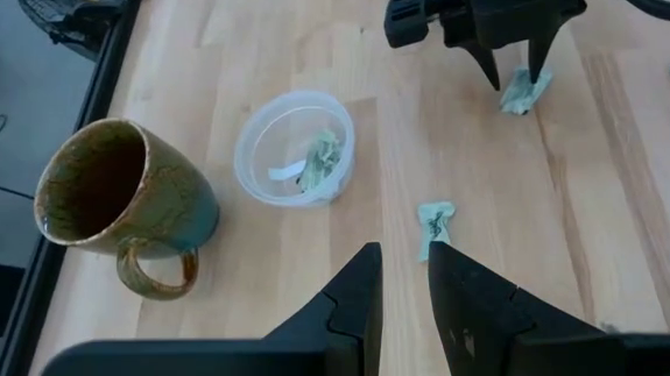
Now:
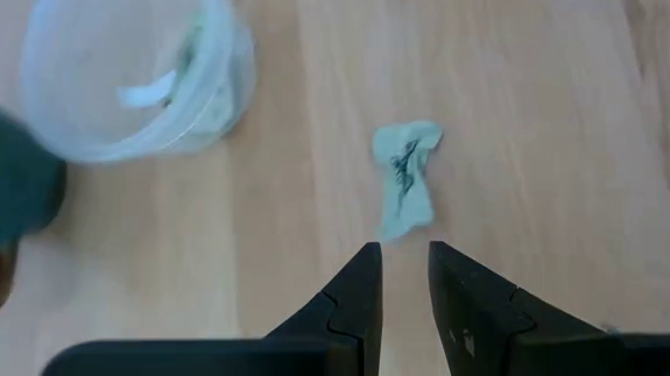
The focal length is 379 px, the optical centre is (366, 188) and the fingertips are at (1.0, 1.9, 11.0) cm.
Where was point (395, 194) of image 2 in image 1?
[428, 238]
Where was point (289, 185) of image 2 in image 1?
[367, 232]
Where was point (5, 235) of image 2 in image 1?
[192, 244]
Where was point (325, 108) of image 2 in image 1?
[391, 191]
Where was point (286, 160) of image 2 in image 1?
[366, 218]
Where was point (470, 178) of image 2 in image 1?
[470, 238]
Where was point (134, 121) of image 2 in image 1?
[274, 188]
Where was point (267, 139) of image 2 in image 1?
[355, 206]
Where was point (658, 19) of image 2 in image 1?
[561, 163]
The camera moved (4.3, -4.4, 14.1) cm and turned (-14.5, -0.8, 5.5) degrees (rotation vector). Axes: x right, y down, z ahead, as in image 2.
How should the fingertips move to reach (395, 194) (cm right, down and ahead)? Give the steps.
In image 1: (428, 238)
Lens distortion: small
With the camera's turn undone = (428, 238) rotated by (14.5, 0.8, -5.5) degrees = (433, 135)
Disparity in y = 135 - 194 = -59 px
Pixels from centre = 135 - 188 = -53 px
Depth = (focal length * move down - pixels from centre * move ahead) / disparity = (379 * (-4.4) - (-53) * 14.1) / (-59) = (-1667.6 - (-747.3)) / (-59) = -920.3 / (-59) = 15.6 cm
Right of the camera = (x - centre x) * depth / focal length = (395 - 366) * 15.6 / 379 = 1.2 cm
Down from the camera = (y - centre y) * depth / focal length = (194 - 188) * 15.6 / 379 = 0.2 cm
Offset = (right, down, depth) - fingertips = (1.2, 0.2, 15.6) - (1.0, 1.9, 11.0) = (0.2, -1.7, 4.6) cm
Between the fingers? no
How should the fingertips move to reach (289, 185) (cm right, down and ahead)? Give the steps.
In image 1: (367, 232)
Lens distortion: small
With the camera's turn undone = (367, 232) rotated by (14.5, 0.8, -5.5) degrees = (372, 135)
Disparity in x = 372 - 289 = 83 px
Pixels from centre = 372 - 366 = 6 px
Depth = (focal length * move right - pixels from centre * move ahead) / disparity = (379 * 4.3 - 6 * 14.1) / 83 = (1629.7 - 84.6) / 83 = 1545.1 / 83 = 18.6 cm
Right of the camera = (x - centre x) * depth / focal length = (289 - 366) * 18.6 / 379 = -3.8 cm
Down from the camera = (y - centre y) * depth / focal length = (185 - 188) * 18.6 / 379 = -0.1 cm
Offset = (right, down, depth) - fingertips = (-3.8, -0.1, 18.6) - (1.0, 1.9, 11.0) = (-4.8, -2.0, 7.6) cm
Between the fingers? no
